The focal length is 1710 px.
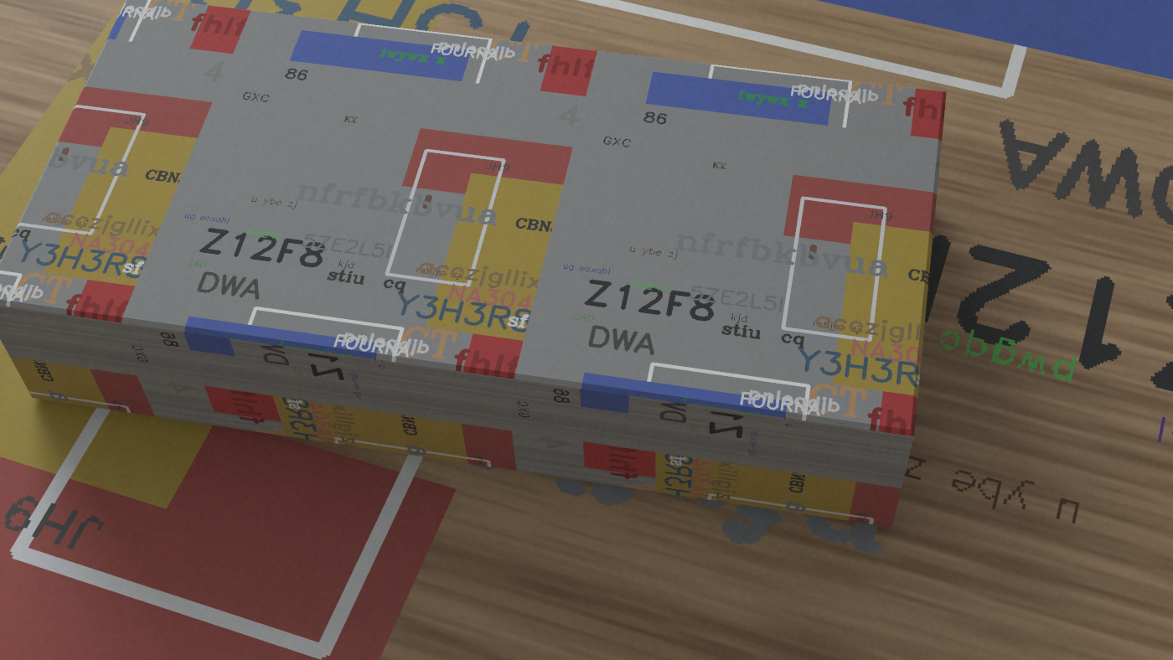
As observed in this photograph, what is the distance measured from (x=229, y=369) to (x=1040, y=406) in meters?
0.163

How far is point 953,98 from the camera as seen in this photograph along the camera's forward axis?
0.398 meters

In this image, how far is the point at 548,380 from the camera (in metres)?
0.314

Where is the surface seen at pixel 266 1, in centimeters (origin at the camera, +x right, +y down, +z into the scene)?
(-7.9, -8.1, 42.3)

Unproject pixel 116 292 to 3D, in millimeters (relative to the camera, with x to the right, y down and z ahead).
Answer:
(-90, -7, 328)

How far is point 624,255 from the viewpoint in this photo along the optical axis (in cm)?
32.9

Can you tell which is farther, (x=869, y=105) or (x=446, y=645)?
(x=869, y=105)

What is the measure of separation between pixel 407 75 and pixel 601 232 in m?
0.059

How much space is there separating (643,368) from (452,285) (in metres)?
0.041

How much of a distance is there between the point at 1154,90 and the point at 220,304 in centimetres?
22.0

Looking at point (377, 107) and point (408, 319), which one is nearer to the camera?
point (408, 319)

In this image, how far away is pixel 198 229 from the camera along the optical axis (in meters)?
0.336

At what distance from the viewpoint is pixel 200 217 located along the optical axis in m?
0.338

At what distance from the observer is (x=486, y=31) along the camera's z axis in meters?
0.415

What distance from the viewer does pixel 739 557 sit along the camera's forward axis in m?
0.331

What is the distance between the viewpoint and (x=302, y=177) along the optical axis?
343 millimetres

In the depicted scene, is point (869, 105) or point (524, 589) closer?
point (524, 589)

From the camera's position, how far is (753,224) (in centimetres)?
33.3

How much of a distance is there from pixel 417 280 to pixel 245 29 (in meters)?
0.079

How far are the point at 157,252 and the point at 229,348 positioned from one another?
26 millimetres

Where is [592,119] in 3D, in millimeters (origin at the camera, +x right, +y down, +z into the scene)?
(1, -43, 350)
